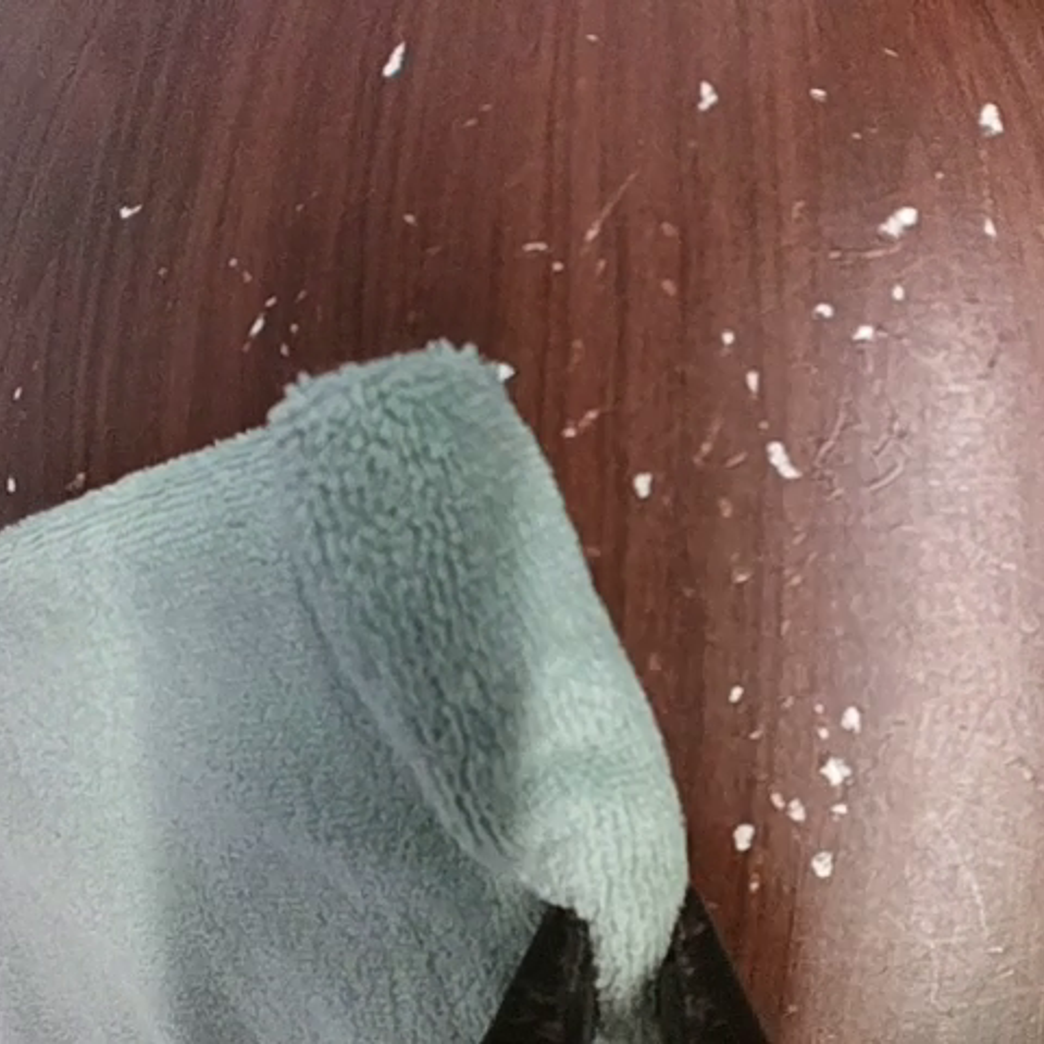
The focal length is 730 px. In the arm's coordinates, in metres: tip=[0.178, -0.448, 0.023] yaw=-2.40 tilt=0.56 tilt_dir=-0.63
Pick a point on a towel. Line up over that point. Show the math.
Towel: at (299, 705)
Going straight down, the gripper lands at: (627, 922)
Gap right in the picture ≈ -0.048 m
Gap up in the picture ≈ 0.029 m
Picture right, in the arm's axes = (cos(yaw), sin(yaw)) = (cos(-2.40), sin(-2.40)) = (-0.737, -0.675)
Picture up, in the arm's axes = (-sin(yaw), cos(yaw)) = (0.675, -0.737)
Move = gap right × picture right + gap up × picture up = -0.048 × (-0.737, -0.675) + 0.029 × (0.675, -0.737) = (0.055, 0.011) m
Goal = tip + move = (0.178, -0.448) + (0.055, 0.011) = (0.233, -0.437) m
Distance to move = √(0.055² + 0.011²) = 0.056 m
Lined up to begin with (within 0.02 m)? 0.056 ≥ 0.02, so no
